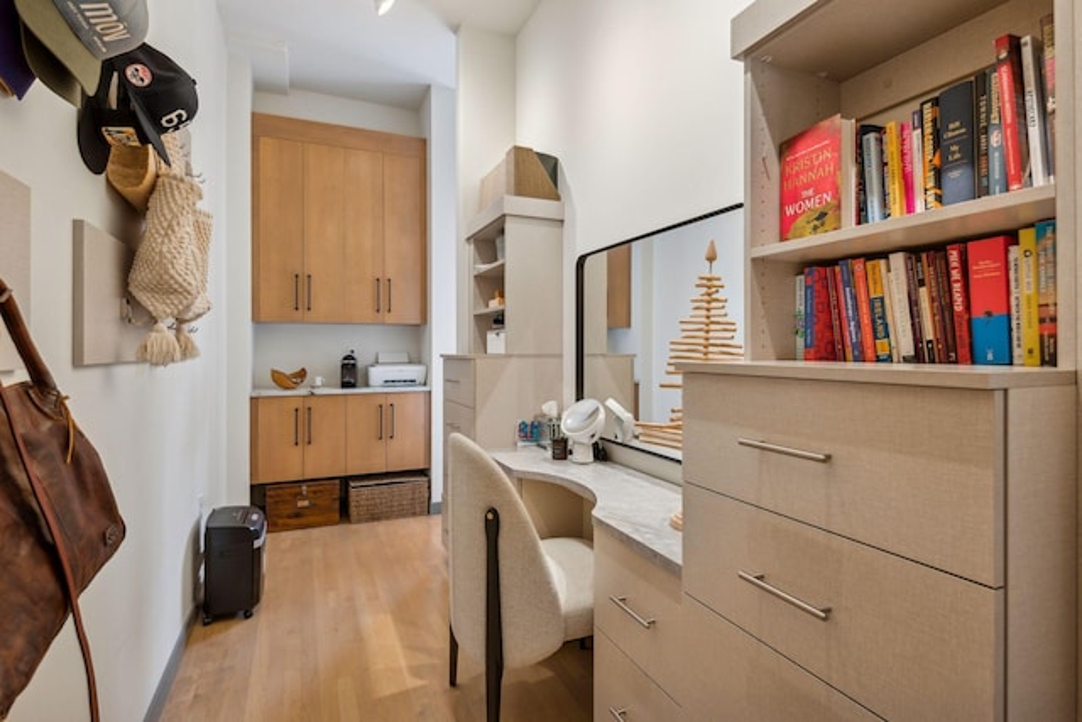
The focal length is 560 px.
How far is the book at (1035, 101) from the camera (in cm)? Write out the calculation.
Opposite edges: (1030, 35), (1040, 185)
Real size ≈ 22.6 cm
Size in the image = √((1040 − 1030)² + (185 − 35)²) = 150 px
Distance from the camera = focal length × real size ÷ size in the image = 560 × 22.6 ÷ 150 = 84.4 cm
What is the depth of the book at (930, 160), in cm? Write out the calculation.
Opposite edges: (929, 99), (932, 208)
Real size ≈ 19.4 cm
Size in the image = √((932 − 929)² + (208 − 99)²) = 109 px
Distance from the camera = focal length × real size ÷ size in the image = 560 × 19.4 ÷ 109 = 99.7 cm
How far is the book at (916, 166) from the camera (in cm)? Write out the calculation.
Opposite edges: (916, 108), (919, 212)
Real size ≈ 19.0 cm
Size in the image = √((919 − 916)² + (212 − 108)²) = 104 px
Distance from the camera = focal length × real size ÷ size in the image = 560 × 19.0 ÷ 104 = 102.3 cm
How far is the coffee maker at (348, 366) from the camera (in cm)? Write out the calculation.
Opposite edges: (348, 350), (348, 388)
Real size ≈ 30.2 cm
Size in the image = 388 − 350 = 38 px
Distance from the camera = focal length × real size ÷ size in the image = 560 × 30.2 ÷ 38 = 445.1 cm
